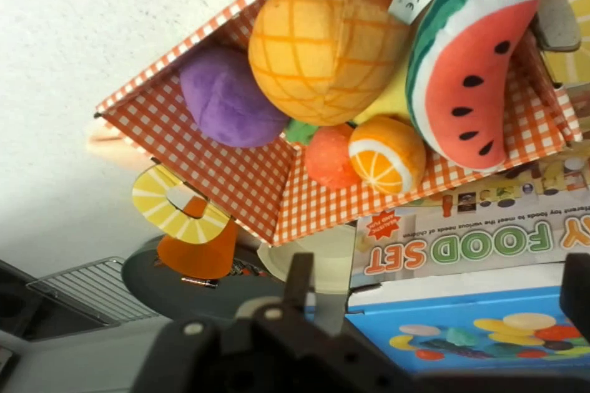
- Quick one: tapping the purple plush toy at pixel 236,116 to move it nearer the orange toy at pixel 328,38. right or left side, as seen in the image?
- Left.
- Sorting the purple plush toy at pixel 236,116 and the orange toy at pixel 328,38 by pixel x in descending order, which comes first, the orange toy at pixel 328,38 or the purple plush toy at pixel 236,116?
- The orange toy.
